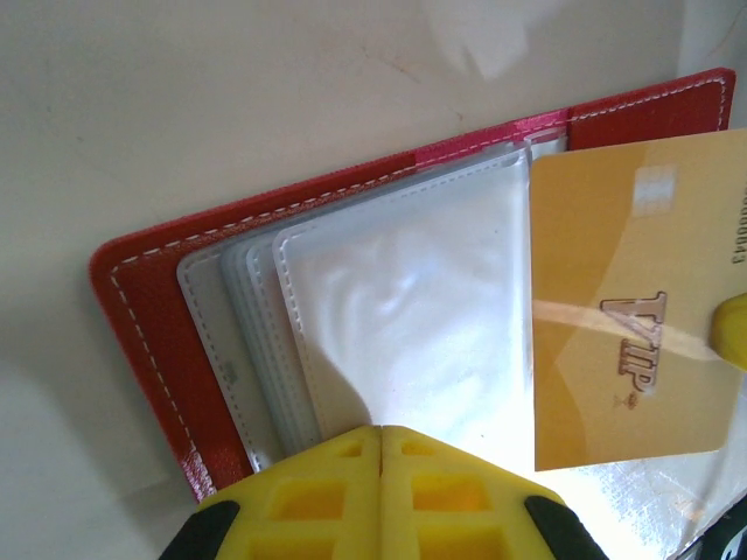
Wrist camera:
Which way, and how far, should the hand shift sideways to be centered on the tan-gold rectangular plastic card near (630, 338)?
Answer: Right: 6.0 centimetres
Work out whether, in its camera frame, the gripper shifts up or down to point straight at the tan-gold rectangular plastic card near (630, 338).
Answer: Up
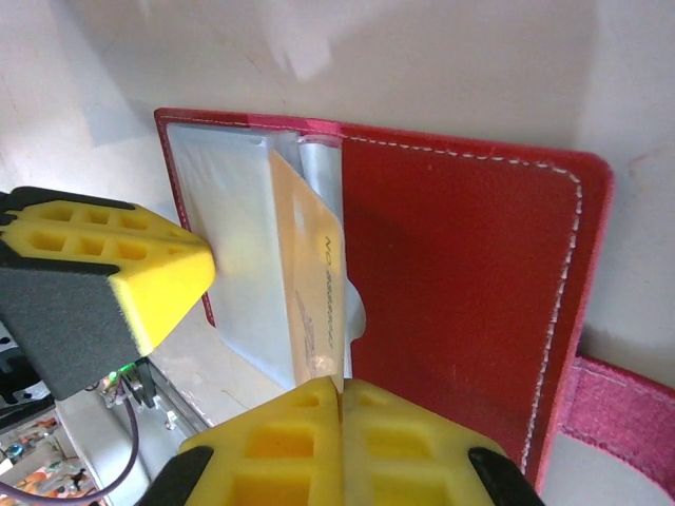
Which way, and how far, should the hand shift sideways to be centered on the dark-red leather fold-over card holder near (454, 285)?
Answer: Right: 2.5 centimetres
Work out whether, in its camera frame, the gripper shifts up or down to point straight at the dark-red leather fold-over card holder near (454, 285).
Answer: Up
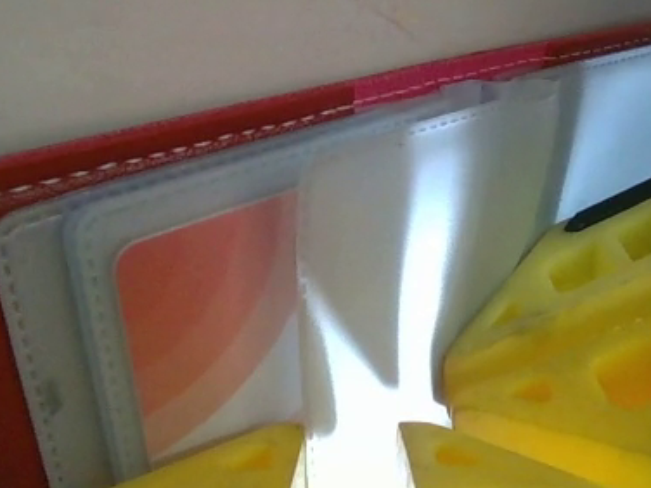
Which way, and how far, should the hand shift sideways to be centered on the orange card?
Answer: Left: 1.7 centimetres
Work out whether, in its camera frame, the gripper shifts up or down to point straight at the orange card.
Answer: Up
